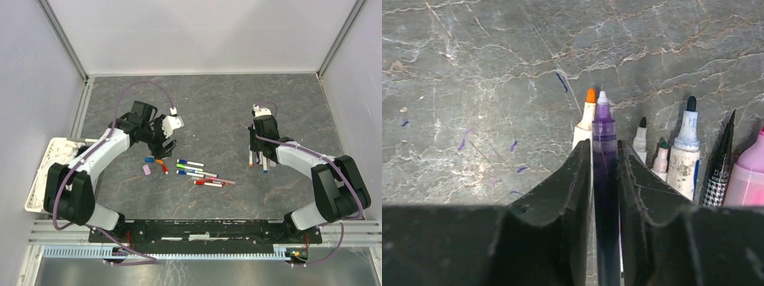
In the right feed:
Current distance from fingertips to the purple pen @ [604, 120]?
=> ~14 millimeters.
